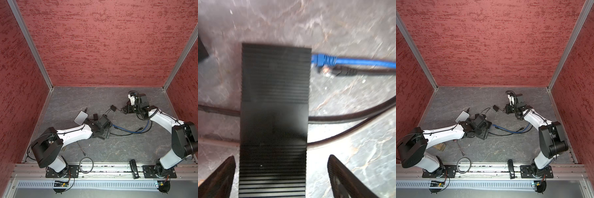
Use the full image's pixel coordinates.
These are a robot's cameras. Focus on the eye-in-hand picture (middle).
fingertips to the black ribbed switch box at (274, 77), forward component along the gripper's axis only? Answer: ~4.4 centimeters
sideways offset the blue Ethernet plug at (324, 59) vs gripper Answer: right by 5.4 centimeters
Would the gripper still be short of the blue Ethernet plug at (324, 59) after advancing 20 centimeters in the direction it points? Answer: no
